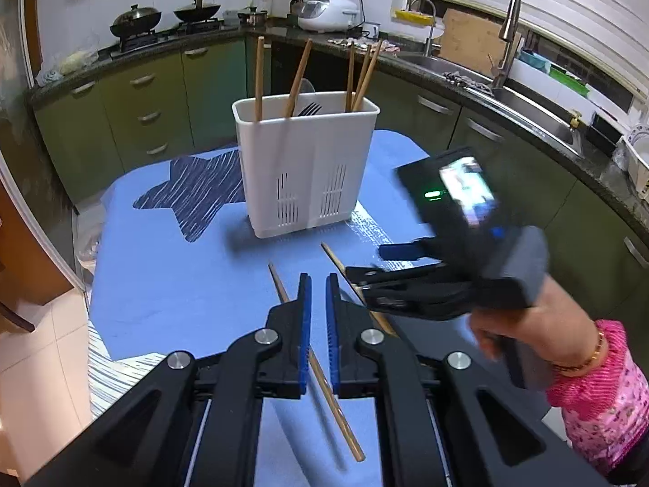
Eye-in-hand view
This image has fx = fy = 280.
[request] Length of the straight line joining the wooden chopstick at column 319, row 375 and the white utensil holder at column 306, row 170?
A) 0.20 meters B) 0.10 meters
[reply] A) 0.20 meters
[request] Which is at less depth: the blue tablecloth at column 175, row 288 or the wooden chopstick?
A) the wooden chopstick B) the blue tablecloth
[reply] A) the wooden chopstick
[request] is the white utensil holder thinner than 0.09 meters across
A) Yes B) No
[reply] B) No
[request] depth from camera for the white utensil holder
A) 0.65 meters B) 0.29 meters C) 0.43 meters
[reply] B) 0.29 meters
